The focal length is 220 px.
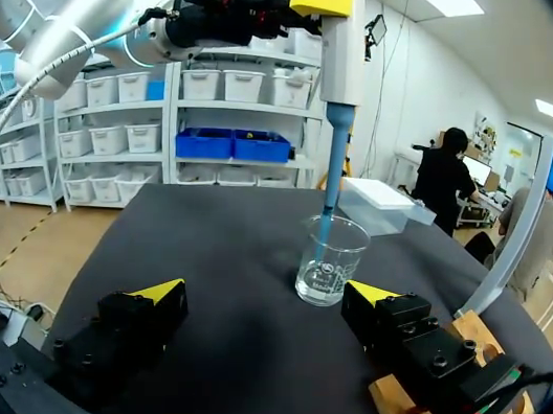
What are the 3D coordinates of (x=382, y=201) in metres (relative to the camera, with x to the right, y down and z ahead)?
(0.185, -0.010, 0.354)

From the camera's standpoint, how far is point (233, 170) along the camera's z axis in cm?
188.6

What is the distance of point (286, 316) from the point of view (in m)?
0.203

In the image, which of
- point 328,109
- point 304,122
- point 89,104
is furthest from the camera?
point 304,122

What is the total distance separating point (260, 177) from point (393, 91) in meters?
1.889

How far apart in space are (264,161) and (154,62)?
1.420 meters

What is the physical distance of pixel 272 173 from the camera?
2.065m

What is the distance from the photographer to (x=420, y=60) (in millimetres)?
1936

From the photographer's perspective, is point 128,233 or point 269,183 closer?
point 128,233

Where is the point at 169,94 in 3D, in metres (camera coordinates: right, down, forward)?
(-0.762, -0.811, 1.304)

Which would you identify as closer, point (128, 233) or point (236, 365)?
point (236, 365)

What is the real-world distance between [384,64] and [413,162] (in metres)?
1.189

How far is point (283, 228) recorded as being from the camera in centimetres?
35.7

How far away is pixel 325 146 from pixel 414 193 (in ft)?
3.539

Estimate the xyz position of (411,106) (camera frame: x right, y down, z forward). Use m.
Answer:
(1.719, -1.267, 2.210)

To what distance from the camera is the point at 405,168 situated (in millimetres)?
2311

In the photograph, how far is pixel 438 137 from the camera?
247.3cm

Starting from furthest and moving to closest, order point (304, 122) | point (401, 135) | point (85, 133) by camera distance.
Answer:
1. point (401, 135)
2. point (304, 122)
3. point (85, 133)

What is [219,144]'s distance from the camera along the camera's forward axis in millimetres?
1489

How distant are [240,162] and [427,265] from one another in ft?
4.857

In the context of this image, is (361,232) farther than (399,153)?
No

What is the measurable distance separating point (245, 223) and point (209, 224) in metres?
0.058

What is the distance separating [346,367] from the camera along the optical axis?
151mm
